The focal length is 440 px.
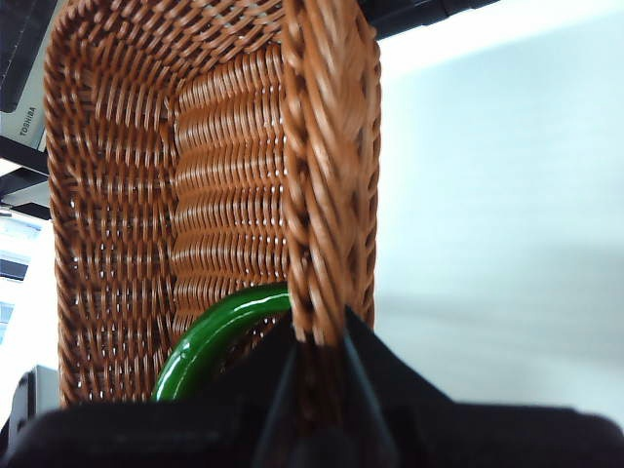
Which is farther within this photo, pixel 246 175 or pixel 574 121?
pixel 574 121

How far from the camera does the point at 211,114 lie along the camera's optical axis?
240 mm

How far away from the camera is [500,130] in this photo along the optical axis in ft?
1.10

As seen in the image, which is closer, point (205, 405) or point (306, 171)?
point (205, 405)

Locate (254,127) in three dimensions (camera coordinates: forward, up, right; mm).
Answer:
(219, 53, -32)

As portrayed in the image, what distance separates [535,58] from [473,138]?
0.07m

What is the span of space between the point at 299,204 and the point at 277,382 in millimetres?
43

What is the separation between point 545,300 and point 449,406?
0.25 m

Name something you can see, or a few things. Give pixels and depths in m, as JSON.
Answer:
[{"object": "basket wall", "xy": [328, 147], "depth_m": 0.107}, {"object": "cucumber", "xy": [211, 336], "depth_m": 0.177}]

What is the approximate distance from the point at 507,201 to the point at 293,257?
249mm

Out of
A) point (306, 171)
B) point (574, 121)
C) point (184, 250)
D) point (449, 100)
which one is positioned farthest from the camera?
point (449, 100)

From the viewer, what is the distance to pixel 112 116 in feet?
0.81

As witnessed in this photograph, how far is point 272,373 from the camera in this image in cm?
8.9

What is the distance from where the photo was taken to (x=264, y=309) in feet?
0.57

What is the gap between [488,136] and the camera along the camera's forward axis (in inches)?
13.37

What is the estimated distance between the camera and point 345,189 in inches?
4.42

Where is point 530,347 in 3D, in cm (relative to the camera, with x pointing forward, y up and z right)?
(27.5, -7.1, 13.1)

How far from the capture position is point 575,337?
261 mm
